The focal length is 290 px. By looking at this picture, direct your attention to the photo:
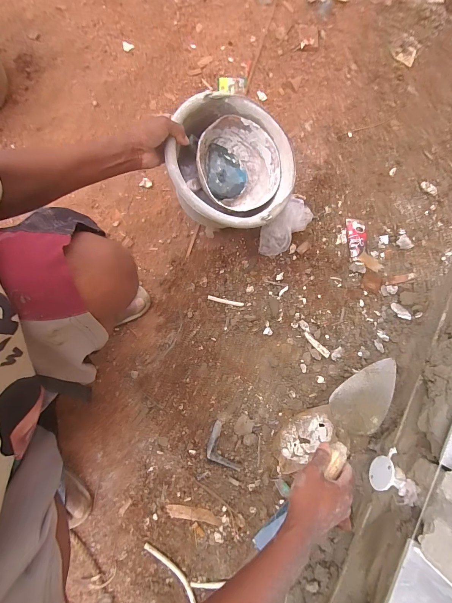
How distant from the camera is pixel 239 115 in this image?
23.26 inches

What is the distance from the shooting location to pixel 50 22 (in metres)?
0.766

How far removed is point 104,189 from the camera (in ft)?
2.317

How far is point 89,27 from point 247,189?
65.0 cm

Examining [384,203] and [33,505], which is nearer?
[33,505]

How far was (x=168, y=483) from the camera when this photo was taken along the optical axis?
624mm

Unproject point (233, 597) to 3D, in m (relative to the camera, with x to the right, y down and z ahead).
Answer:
(0.008, 0.325, 0.323)

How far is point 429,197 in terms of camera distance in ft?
2.492

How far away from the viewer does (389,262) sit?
735 millimetres

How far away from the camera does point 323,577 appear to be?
0.583 metres

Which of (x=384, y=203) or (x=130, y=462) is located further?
(x=384, y=203)

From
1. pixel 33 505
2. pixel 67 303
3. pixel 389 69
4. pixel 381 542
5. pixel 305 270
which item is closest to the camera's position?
pixel 67 303

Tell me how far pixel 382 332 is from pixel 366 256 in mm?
184

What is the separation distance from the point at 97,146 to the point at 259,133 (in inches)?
12.95

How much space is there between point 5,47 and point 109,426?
96.0cm

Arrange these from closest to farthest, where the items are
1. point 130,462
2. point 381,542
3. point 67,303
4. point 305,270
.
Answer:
point 67,303
point 381,542
point 130,462
point 305,270

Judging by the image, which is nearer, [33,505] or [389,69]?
[33,505]

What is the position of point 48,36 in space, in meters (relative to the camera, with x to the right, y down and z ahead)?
(-0.449, -0.669, 0.742)

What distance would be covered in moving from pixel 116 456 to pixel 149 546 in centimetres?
19.3

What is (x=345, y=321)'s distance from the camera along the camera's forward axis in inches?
27.31

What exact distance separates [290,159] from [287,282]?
0.875ft

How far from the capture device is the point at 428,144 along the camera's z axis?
2.634 ft

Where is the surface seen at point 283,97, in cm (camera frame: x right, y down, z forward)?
(15.9, -56.1, 80.7)
